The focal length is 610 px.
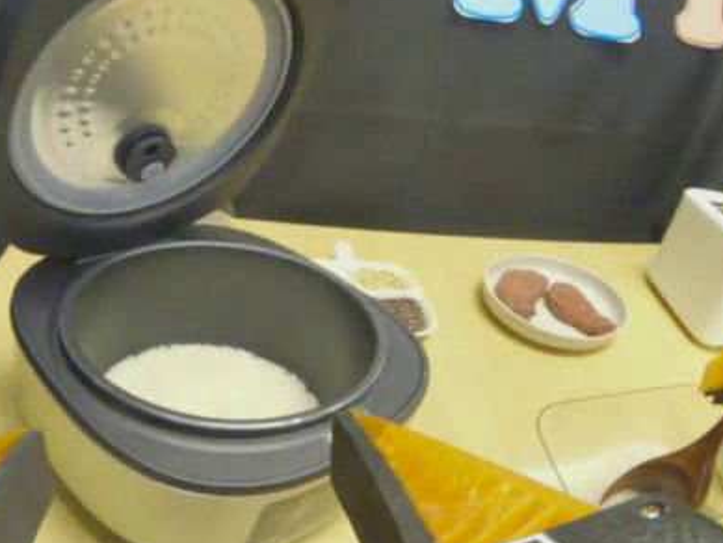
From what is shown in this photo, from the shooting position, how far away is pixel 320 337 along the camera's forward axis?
1.552ft

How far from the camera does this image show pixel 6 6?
0.234 metres

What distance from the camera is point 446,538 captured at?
0.101 m

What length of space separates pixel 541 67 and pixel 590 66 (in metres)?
0.110

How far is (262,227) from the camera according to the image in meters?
0.859

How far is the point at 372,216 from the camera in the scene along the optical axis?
0.958m

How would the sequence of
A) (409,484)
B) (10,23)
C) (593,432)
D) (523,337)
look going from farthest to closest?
(523,337) → (593,432) → (10,23) → (409,484)

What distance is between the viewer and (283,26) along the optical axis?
1.220ft

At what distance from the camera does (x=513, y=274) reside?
85.5cm

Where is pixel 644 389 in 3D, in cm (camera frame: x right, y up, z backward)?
(35.9, -18.0, -67.4)

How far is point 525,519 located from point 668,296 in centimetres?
89.3

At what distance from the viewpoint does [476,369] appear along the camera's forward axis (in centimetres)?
66.9

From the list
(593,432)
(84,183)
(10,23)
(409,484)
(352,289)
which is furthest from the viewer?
(593,432)

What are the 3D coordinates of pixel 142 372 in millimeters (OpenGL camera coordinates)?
(-170, -98, -452)

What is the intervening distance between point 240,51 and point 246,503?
1.071ft

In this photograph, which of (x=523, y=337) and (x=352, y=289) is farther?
(x=523, y=337)

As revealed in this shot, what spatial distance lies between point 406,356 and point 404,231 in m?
0.610

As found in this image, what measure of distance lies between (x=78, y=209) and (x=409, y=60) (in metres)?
0.621

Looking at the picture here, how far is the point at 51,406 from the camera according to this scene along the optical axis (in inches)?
12.31

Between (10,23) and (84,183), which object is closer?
(10,23)

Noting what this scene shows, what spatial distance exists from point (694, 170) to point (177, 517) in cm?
123.9

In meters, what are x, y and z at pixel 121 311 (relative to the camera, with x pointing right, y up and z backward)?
(-0.182, -0.040, -0.435)
